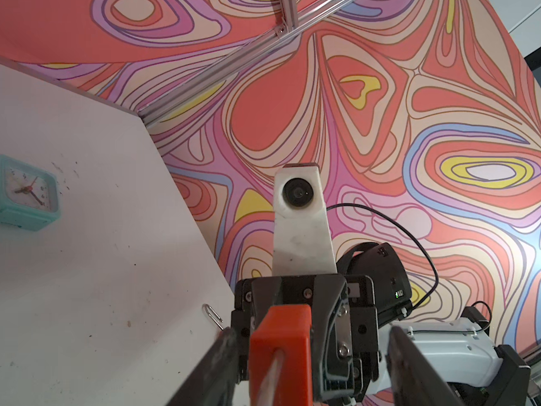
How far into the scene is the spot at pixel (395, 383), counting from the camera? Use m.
approx. 0.081 meters
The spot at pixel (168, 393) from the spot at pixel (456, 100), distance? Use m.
approx. 0.822 meters
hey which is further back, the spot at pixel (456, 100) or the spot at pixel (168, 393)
the spot at pixel (456, 100)
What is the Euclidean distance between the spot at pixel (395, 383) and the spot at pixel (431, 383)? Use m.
approx. 0.019 meters
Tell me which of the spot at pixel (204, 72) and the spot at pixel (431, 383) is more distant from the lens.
the spot at pixel (204, 72)
